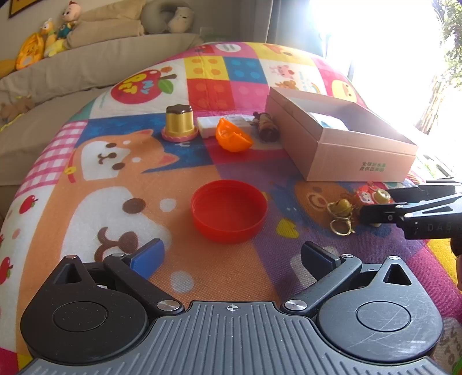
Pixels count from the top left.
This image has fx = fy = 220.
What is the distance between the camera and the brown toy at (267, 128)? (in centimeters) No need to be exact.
It's roughly 30 cm from the lens.
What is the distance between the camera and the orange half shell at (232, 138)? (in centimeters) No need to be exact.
It's roughly 25 cm from the lens.
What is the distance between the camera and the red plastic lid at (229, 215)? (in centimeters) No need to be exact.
It's roughly 18 cm from the lens.
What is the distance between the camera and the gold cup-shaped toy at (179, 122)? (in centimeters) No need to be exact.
It's roughly 28 cm from the lens.
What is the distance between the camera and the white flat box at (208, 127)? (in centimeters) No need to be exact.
It's roughly 30 cm from the lens.
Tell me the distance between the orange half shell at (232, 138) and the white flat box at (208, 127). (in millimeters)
Straight line: 63 mm.
